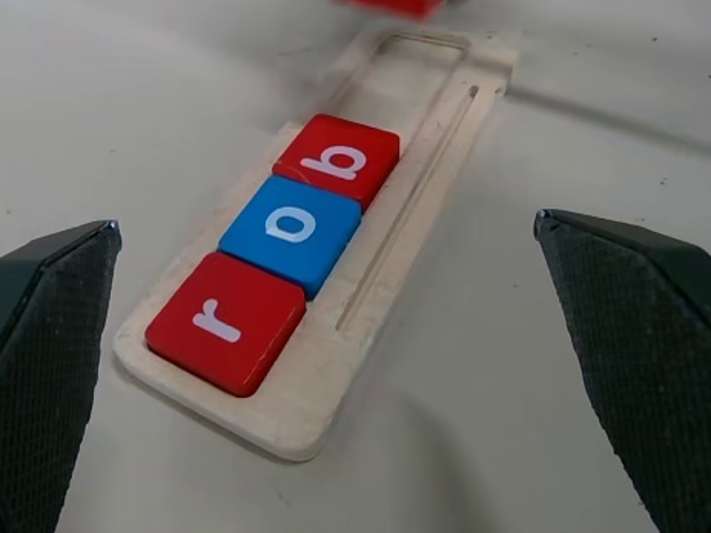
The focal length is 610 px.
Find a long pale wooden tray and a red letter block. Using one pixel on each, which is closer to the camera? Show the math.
Long pale wooden tray: pixel (427, 88), depth ≈ 21.5 cm
Red letter block: pixel (346, 157), depth ≈ 18.4 cm
Compare the depths: 18.4 < 21.5
Closer: red letter block
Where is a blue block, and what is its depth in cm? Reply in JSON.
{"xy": [295, 226], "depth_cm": 16.6}
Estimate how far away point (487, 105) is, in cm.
20.4
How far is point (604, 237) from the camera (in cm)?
8.2
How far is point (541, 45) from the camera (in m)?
0.228
